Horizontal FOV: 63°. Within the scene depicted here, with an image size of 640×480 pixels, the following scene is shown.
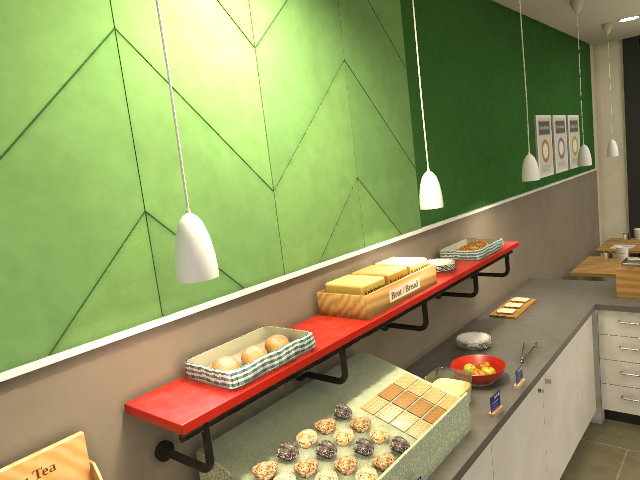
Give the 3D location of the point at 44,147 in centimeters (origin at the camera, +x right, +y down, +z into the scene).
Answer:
(-72.4, -24.3, 136.9)

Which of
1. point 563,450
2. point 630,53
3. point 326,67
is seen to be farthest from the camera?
point 630,53

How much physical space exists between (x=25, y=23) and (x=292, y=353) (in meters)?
1.197

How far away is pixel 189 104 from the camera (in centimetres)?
172.6

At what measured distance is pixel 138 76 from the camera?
5.185 ft

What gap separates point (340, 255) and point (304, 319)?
0.362m

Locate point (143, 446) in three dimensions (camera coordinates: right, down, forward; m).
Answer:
(-0.537, 0.628, 1.584)

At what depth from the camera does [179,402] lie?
1.494m

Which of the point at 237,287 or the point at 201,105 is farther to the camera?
the point at 237,287

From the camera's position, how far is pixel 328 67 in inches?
90.32

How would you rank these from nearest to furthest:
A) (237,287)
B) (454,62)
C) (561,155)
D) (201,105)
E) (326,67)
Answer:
(201,105) → (237,287) → (326,67) → (454,62) → (561,155)

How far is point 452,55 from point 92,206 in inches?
100.93

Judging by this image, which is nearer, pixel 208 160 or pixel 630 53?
pixel 208 160

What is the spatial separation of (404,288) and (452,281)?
0.433 meters

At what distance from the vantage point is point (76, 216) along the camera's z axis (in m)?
1.433

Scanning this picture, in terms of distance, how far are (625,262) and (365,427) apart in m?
2.749

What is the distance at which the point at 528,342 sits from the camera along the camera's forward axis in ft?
9.679

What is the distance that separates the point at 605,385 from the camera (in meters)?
3.551

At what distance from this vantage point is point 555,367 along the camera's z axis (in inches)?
112.24

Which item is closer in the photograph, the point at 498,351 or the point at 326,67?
the point at 326,67

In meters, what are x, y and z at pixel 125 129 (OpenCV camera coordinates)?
(-0.578, -0.328, 1.547)

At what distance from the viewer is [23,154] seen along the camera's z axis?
1.329 m

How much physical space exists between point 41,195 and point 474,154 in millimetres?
2840
